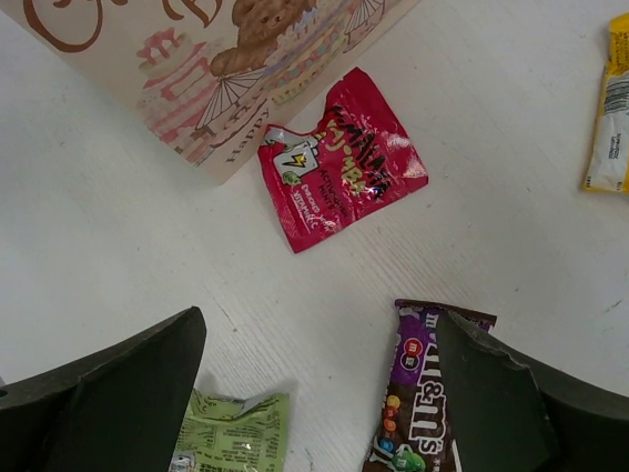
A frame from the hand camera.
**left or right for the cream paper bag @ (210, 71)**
Horizontally, the cream paper bag @ (210, 71) is offset from the gripper to the left.

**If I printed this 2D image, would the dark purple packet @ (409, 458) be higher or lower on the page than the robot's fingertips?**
The dark purple packet @ (409, 458) is lower in the 2D image.

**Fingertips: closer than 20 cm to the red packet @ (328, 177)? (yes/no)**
Yes.

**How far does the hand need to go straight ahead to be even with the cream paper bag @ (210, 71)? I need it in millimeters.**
The forward distance from the fingertips along the approach axis to the cream paper bag @ (210, 71) is 103 mm.

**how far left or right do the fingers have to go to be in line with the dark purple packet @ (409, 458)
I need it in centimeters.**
In the left-right direction, the dark purple packet @ (409, 458) is displaced from the claw by 5.2 cm right.

